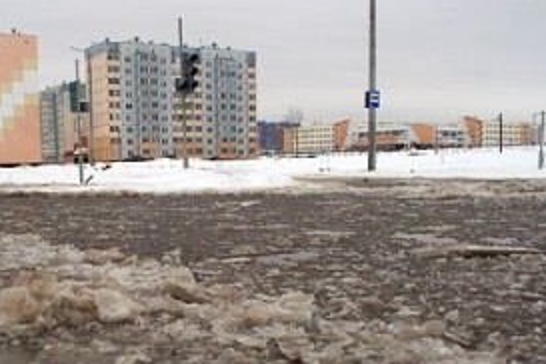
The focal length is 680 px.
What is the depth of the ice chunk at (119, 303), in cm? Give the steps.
Edge pixels: (95, 306), (140, 306)
Real size ≈ 30.6 cm
Apparent size = 140 − 95 = 45 px
Depth = focal length × real size / apparent size = 680 × 30.6 / 45 = 462.4 cm
